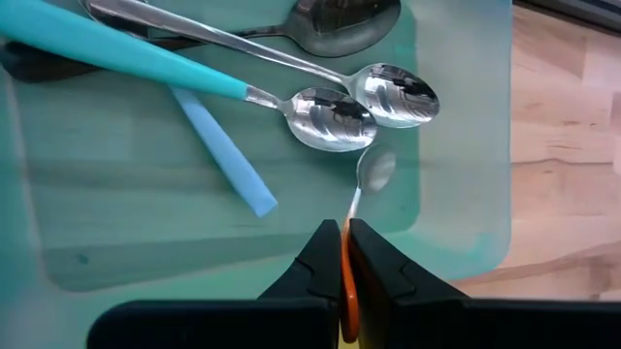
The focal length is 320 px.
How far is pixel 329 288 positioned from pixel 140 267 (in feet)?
0.492

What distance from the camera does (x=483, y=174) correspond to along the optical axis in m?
0.250

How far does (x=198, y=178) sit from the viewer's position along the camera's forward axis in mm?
177

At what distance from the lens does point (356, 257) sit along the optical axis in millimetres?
82

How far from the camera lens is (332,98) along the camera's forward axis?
0.190 meters

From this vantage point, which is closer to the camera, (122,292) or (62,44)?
(62,44)

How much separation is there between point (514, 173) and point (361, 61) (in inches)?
6.59

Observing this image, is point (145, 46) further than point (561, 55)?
No

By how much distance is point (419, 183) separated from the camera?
23.0 centimetres

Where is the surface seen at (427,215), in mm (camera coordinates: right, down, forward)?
(85, 29, 235)

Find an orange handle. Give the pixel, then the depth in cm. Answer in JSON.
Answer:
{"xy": [376, 170], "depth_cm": 21.4}

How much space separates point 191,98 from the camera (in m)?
0.167

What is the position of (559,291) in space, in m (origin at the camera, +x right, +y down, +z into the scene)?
(0.235, 0.109, 0.297)

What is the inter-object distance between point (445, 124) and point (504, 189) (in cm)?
8.2

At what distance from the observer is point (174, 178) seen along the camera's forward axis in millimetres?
173

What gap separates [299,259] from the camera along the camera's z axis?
75 mm

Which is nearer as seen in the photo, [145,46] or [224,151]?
[145,46]

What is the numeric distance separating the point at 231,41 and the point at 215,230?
10.7cm
